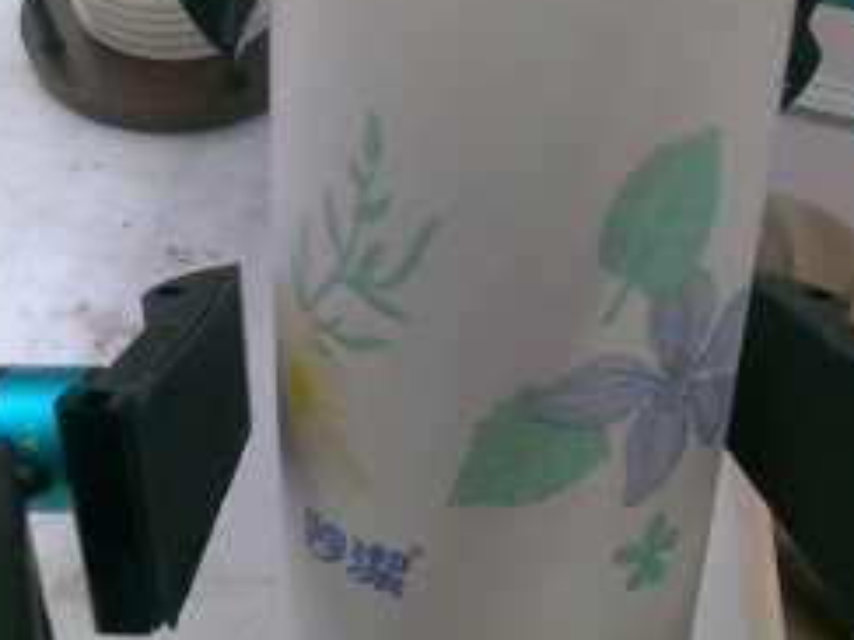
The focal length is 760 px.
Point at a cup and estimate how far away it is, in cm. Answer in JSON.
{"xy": [533, 40], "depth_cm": 5.4}
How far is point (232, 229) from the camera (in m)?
0.236
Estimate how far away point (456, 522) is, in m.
0.067
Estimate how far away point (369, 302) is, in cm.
6.2
